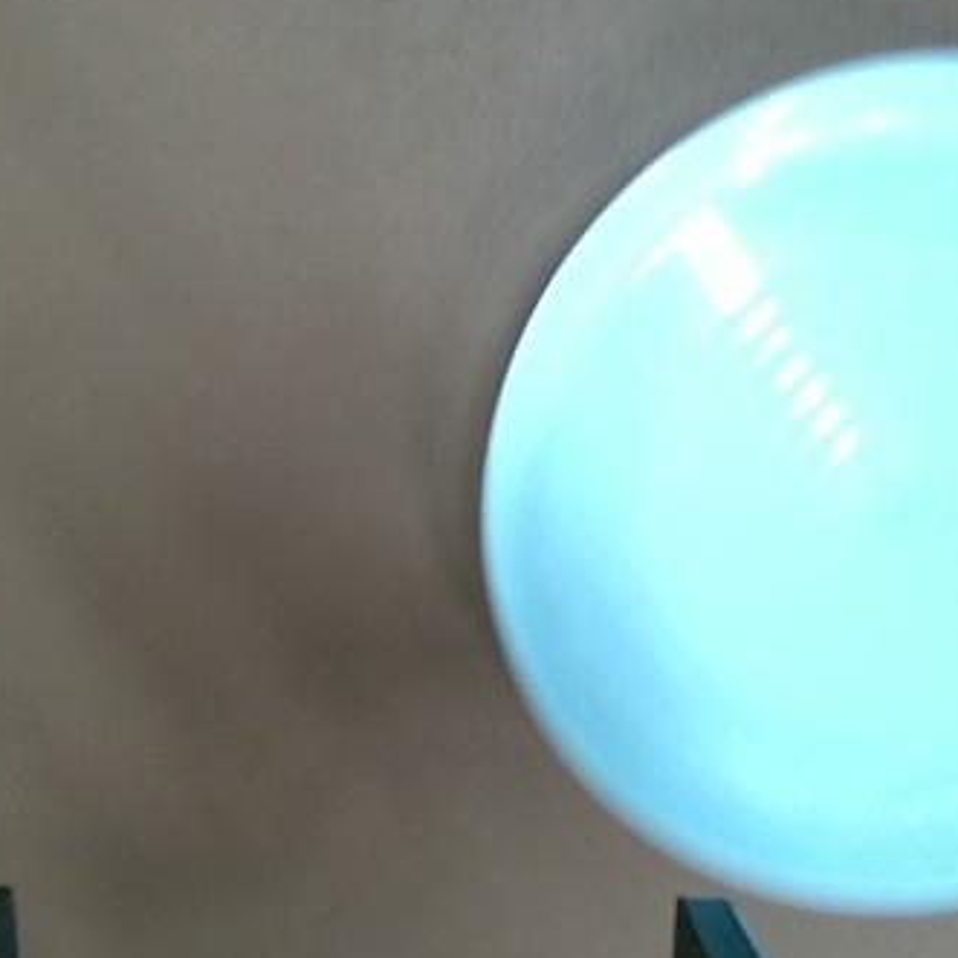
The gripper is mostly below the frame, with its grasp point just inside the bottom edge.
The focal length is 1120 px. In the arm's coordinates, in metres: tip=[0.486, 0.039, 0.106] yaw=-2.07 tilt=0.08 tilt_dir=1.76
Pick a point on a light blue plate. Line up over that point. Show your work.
Light blue plate: pixel (916, 505)
Spot straight below the gripper: (403, 707)
Error right in the image ≈ 0.111 m
Error up in the image ≈ 0.048 m
Image right, in the arm's axes = (cos(yaw), sin(yaw)) = (cos(-2.07), sin(-2.07)) = (-0.479, -0.878)
Image up, in the arm's axes = (-sin(yaw), cos(yaw)) = (0.878, -0.479)
Move = error right × image right + error up × image up = 0.111 × (-0.479, -0.878) + 0.048 × (0.878, -0.479) = (-0.011, -0.120) m
Target = tip + move = (0.486, 0.039) + (-0.011, -0.120) = (0.475, -0.081) m
Length of the move = √((-0.011)² + (-0.120)²) = 0.121 m
Lined up to begin with (within 0.02 m)? 0.121 ≥ 0.02, so no
